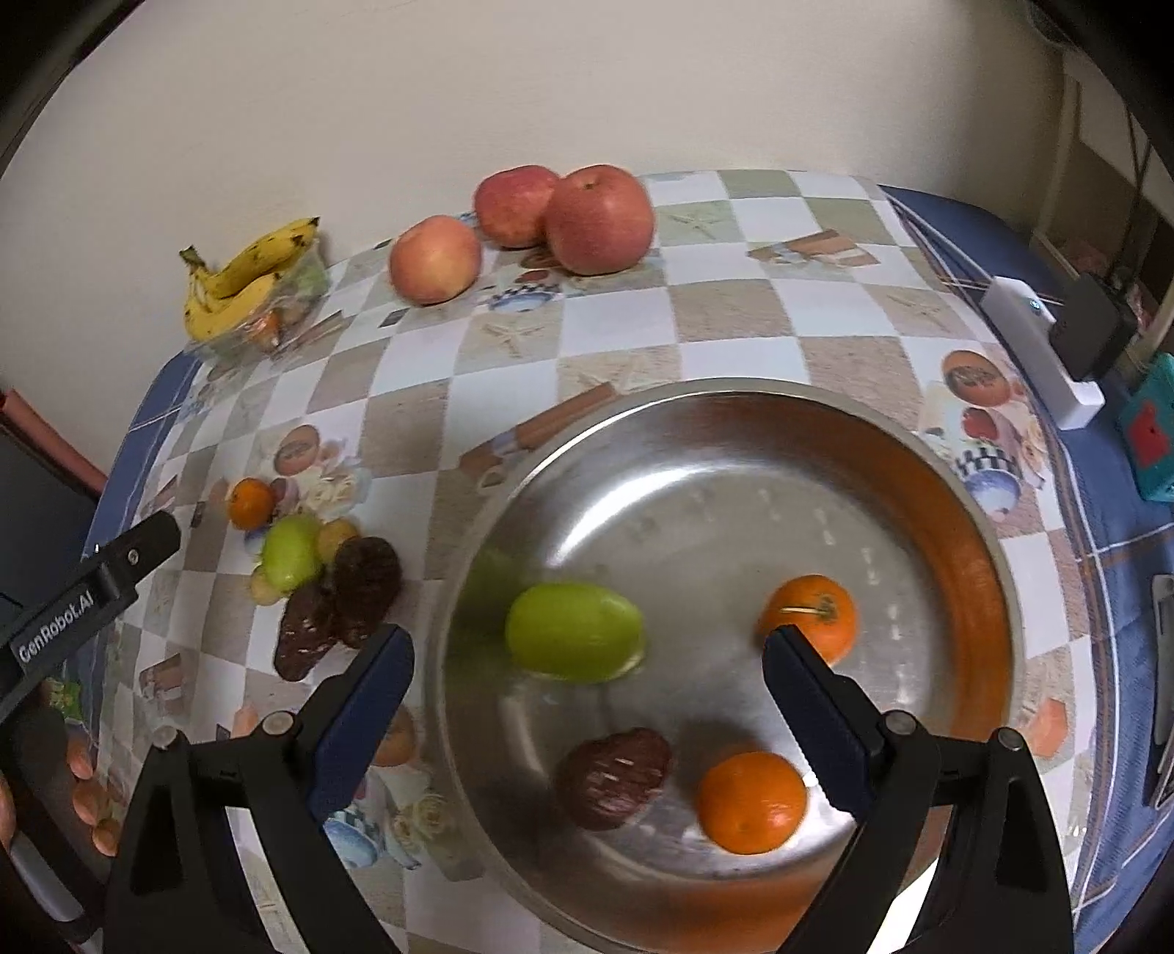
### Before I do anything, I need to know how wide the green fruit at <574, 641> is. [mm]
about 52 mm

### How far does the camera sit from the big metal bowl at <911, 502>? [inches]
about 6.2 in

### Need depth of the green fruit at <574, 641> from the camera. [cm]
about 15.3 cm

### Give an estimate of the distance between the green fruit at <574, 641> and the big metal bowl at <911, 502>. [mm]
about 153 mm

